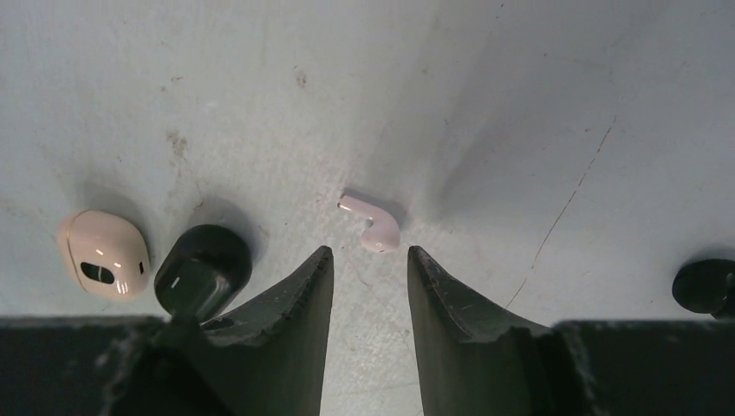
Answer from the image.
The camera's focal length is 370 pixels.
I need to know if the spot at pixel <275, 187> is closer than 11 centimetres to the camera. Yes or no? No
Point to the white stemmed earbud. <384, 229>
